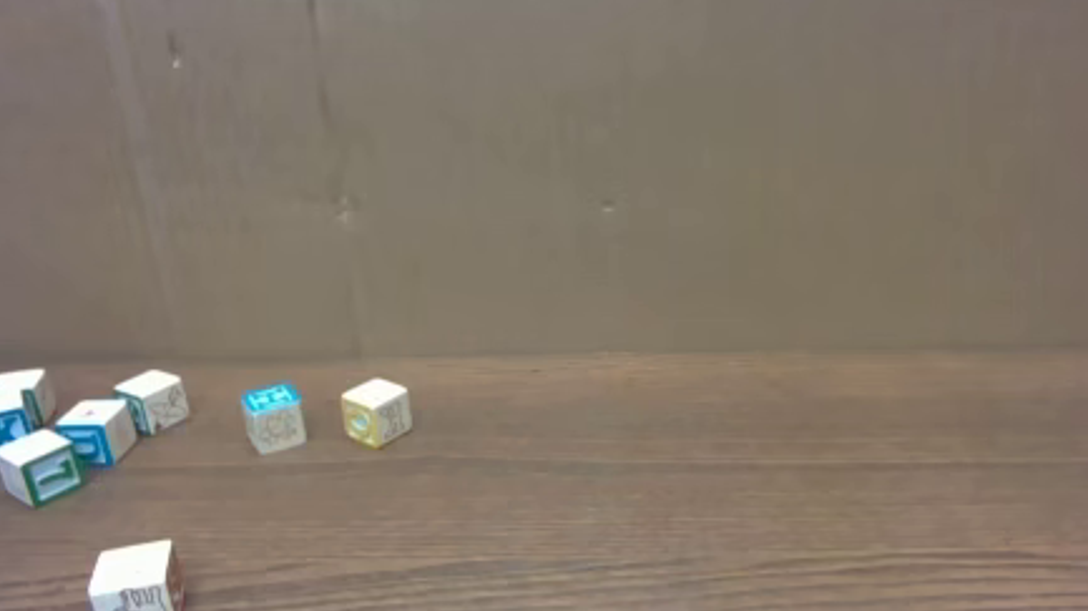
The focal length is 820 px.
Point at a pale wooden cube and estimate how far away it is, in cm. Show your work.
Location: (378, 421)
Edges: (376, 378), (376, 446)
Span in pixels = 446 − 378 = 68 px
Physical span ≈ 4.3 cm
Distance = focal length × physical span ÷ span in pixels = 820 × 4.3 ÷ 68 = 51.9 cm
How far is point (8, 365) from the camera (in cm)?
64.1
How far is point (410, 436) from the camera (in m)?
0.53
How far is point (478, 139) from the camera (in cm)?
57.0
